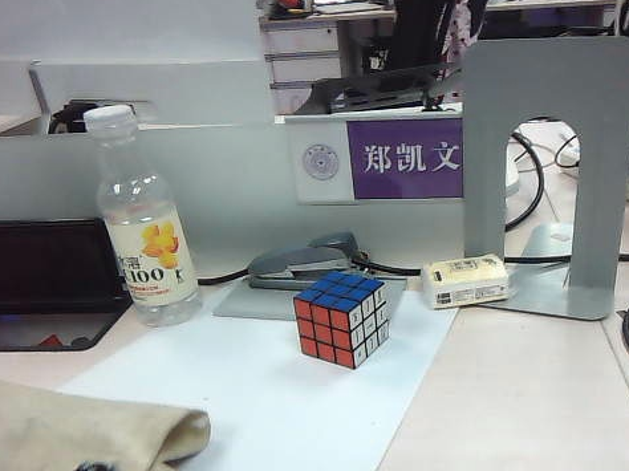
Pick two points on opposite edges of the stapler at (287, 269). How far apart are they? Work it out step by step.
Actual size ≈ 12.5 cm
Edge pixels: (248, 281), (357, 250)
Apparent size = √((357 − 248)² + (281 − 250)²) = 113 px
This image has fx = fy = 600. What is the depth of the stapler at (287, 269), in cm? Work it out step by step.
Depth = focal length × actual size ÷ apparent size = 600 × 12.5 ÷ 113 = 66.4 cm
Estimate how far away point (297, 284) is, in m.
0.628
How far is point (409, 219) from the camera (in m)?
0.625
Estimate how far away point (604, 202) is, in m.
0.551
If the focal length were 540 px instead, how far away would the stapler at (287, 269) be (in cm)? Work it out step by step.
Depth = focal length × actual size ÷ apparent size = 540 × 12.5 ÷ 113 = 59.7 cm
